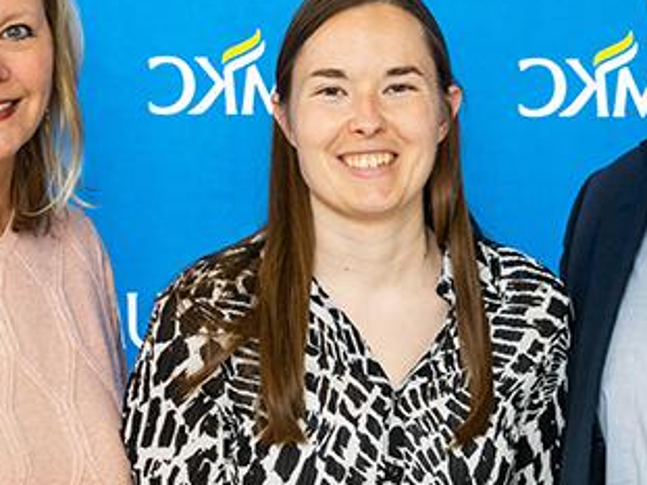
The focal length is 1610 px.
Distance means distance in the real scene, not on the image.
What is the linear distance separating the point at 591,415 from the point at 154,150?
1.27 m

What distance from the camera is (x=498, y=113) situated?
3082mm

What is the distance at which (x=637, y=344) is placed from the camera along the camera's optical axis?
2153 millimetres

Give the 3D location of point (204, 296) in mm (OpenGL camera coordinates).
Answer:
(-153, -70, -2101)

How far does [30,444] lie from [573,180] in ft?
4.61

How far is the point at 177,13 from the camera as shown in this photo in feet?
10.2

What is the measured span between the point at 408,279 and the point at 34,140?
1.87ft

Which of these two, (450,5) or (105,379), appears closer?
(105,379)

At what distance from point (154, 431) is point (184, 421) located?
0.16ft

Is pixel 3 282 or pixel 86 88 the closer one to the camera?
pixel 3 282

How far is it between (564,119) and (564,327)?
0.96 meters

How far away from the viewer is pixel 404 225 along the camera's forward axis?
2.16 m

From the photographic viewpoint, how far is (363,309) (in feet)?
6.91

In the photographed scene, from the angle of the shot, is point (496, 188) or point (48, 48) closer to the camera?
point (48, 48)

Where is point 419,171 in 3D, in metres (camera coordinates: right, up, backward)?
(0.13, 0.09, -2.11)

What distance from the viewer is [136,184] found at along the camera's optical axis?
3134 millimetres

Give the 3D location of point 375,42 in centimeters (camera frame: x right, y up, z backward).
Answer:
(7, 26, -210)

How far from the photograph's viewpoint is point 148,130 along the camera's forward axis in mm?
3129

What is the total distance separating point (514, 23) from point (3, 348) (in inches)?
53.4

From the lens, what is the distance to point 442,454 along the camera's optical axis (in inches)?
79.0

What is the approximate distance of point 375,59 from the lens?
2.10m
